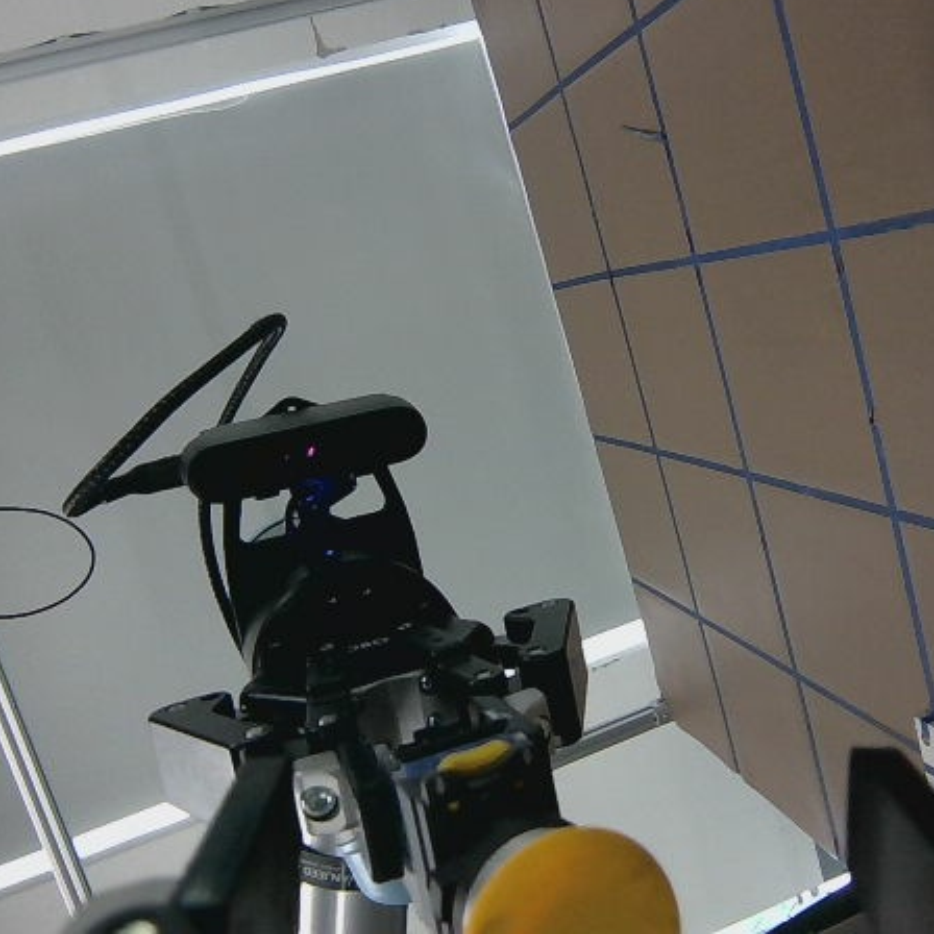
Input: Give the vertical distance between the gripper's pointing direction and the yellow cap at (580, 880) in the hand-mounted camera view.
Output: Down: 1.1 cm.
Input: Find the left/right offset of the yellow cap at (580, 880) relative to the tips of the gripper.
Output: Right: 0.2 cm.
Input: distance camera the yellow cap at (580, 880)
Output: 15.3 cm.
